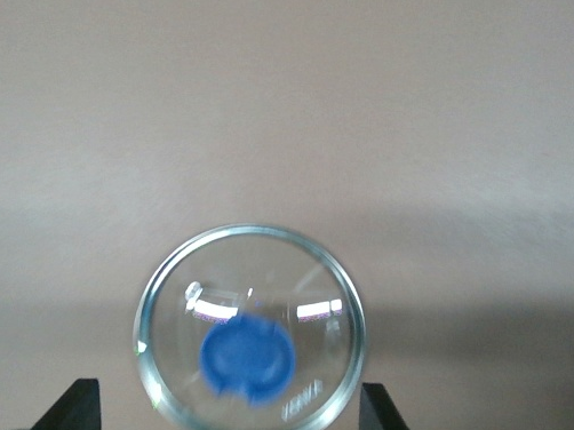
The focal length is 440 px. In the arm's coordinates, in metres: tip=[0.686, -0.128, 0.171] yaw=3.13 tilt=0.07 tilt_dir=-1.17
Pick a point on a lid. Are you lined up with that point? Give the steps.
Lid: at (233, 277)
Where the gripper would land: (249, 330)
Error right in the image ≈ -0.014 m
Error up in the image ≈ 0.031 m
Image right, in the arm's axes = (cos(yaw), sin(yaw)) = (cos(3.13), sin(3.13)) = (-1.000, 0.012)
Image up, in the arm's axes = (-sin(yaw), cos(yaw)) = (-0.012, -1.000)
Move = error right × image right + error up × image up = -0.014 × (-1.000, 0.012) + 0.031 × (-0.012, -1.000) = (0.014, -0.031) m
Target = tip + move = (0.686, -0.128) + (0.014, -0.031) = (0.700, -0.159) m
Distance to move = √(0.014² + (-0.031)²) = 0.034 m
Lined up (within 0.02 m)? 0.034 ≥ 0.02, so no
